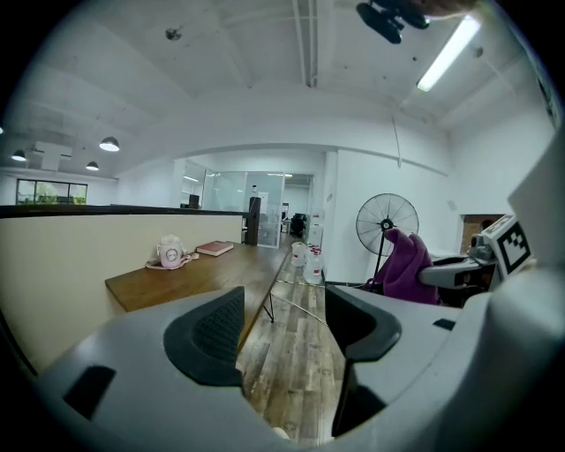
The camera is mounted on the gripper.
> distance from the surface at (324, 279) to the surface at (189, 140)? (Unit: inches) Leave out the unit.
151.4
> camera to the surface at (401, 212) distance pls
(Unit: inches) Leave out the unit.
52.4
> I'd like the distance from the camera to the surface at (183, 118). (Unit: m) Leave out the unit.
2.248
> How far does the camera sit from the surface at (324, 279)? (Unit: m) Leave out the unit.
1.975
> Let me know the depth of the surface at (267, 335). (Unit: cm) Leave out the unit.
93.6
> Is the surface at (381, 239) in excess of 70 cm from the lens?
yes
